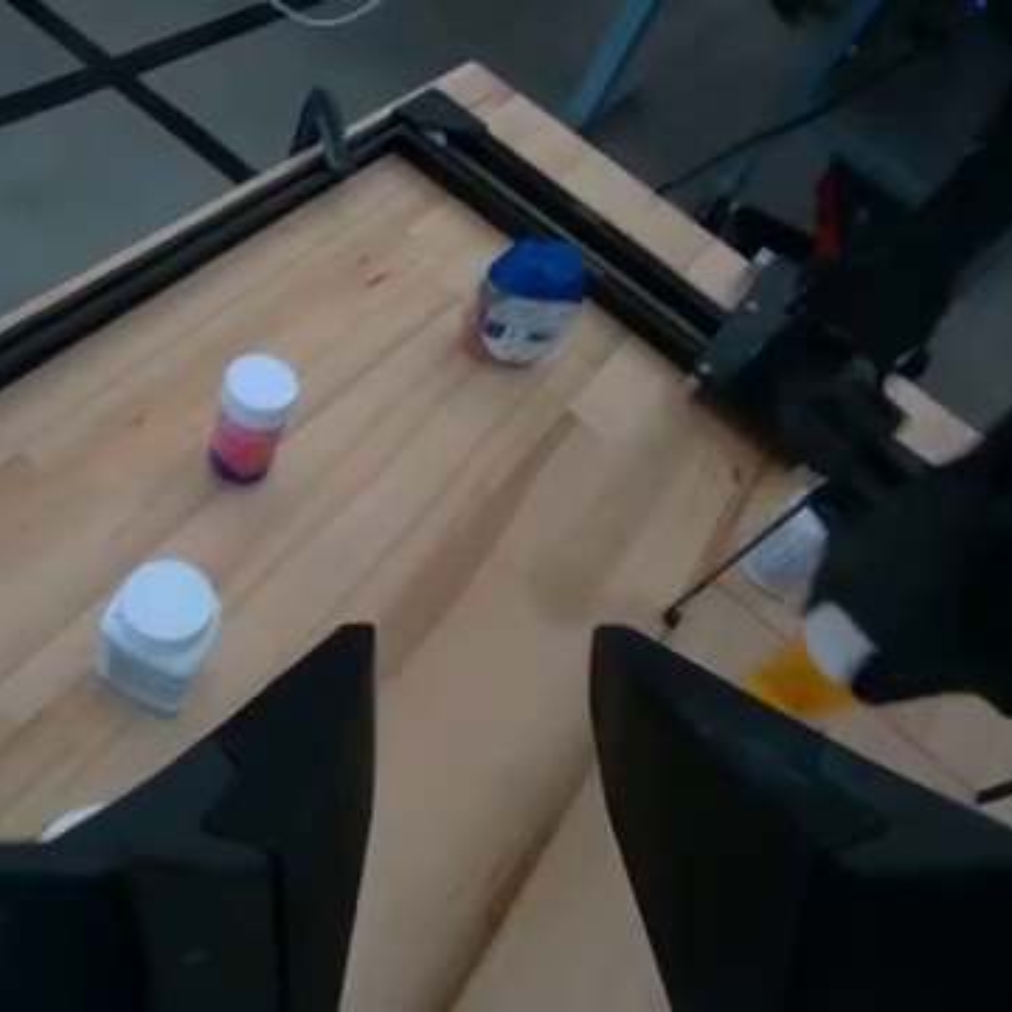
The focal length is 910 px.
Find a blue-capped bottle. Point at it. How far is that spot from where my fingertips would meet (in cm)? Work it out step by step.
Where the fingertips would meet: at (492, 674), depth ≈ 11.0 cm
Blue-capped bottle: at (535, 282), depth ≈ 59.8 cm
Ahead = object depth - fingertip depth = 59.8 - 11.0 = 48.8 cm
Right of the fingertips ≈ 7.3 cm
Down from the fingertips ≈ -17.2 cm
Straight-line distance = √(ahead² + right² + down²) = √(48.8² + 7.3² + (-17.2)²) = 52.3 cm
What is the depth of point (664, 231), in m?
0.818
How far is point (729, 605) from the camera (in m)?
0.602
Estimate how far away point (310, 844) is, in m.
0.068
